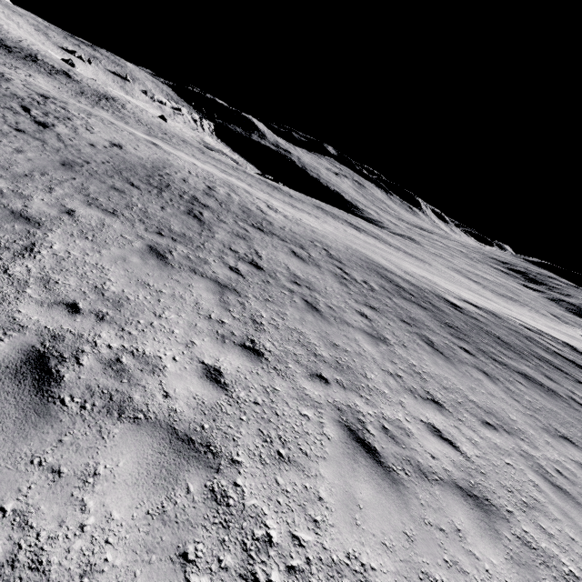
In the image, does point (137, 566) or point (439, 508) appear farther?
point (439, 508)

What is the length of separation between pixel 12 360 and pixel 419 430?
5.86m

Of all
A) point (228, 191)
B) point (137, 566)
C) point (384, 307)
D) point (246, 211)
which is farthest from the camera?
point (228, 191)

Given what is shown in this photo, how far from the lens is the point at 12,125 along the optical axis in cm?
1034

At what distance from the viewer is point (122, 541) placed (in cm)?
221

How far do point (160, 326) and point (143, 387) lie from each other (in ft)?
4.39

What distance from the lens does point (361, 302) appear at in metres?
9.91

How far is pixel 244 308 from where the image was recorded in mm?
6316

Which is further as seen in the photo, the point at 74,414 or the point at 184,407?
the point at 184,407

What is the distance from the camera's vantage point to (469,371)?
335 inches

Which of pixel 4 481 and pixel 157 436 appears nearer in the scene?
pixel 4 481

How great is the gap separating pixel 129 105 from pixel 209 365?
258 feet

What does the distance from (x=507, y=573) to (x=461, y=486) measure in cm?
101

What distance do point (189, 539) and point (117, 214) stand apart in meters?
7.91

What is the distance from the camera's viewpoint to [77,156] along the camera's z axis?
10.5 metres

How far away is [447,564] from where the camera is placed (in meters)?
3.12

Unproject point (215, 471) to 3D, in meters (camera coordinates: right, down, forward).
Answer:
(-0.77, 1.85, 2.97)

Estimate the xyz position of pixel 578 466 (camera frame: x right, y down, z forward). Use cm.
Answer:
(623, 379, 630)

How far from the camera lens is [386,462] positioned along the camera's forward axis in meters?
4.09

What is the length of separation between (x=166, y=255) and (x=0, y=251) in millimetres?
2869

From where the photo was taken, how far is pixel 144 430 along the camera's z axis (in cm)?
304

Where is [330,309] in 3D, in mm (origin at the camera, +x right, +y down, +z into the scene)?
(1124, 530, 8266)

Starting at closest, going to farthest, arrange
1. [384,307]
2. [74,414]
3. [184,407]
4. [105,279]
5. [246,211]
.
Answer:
[74,414]
[184,407]
[105,279]
[384,307]
[246,211]
